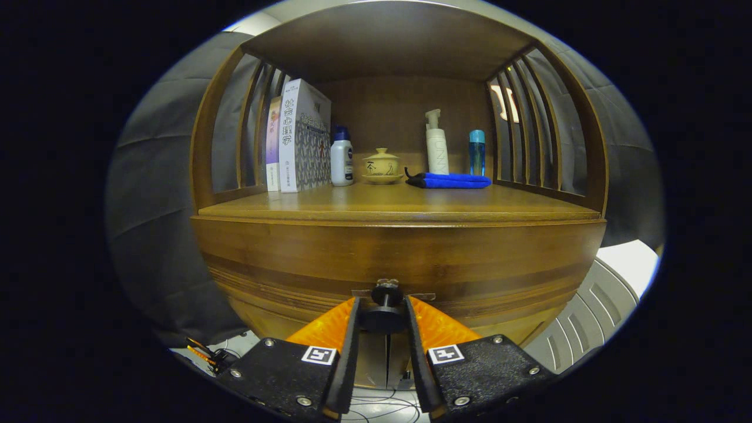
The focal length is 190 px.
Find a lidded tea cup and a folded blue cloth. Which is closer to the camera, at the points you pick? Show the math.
Lidded tea cup: at (382, 166), depth: about 35.1 cm
Folded blue cloth: at (449, 181), depth: about 30.4 cm
Depths: 30.4 < 35.1
Closer: folded blue cloth
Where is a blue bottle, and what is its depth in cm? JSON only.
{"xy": [477, 153], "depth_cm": 35.1}
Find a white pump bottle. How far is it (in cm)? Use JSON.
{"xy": [436, 144], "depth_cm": 36.3}
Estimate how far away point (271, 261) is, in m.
0.17
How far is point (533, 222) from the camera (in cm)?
14.0
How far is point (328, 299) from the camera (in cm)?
17.4
